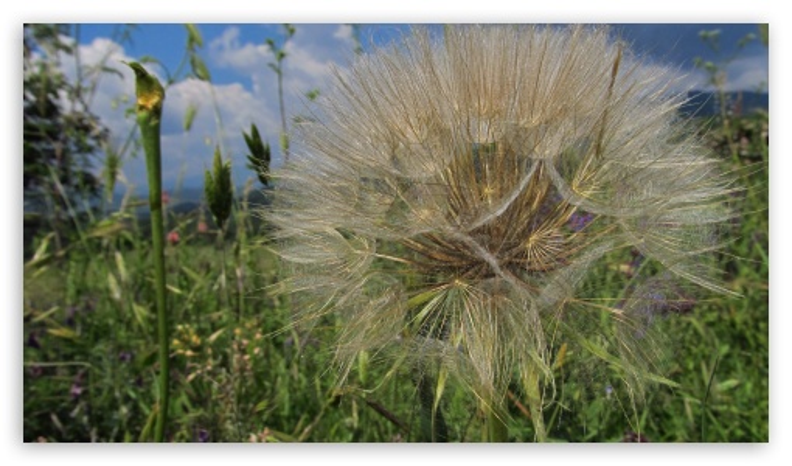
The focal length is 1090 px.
the dandelion seed at <494, 204> real width: 9.5 cm.
measured depth of the dandelion seed at <494, 204>: 22.0 cm.
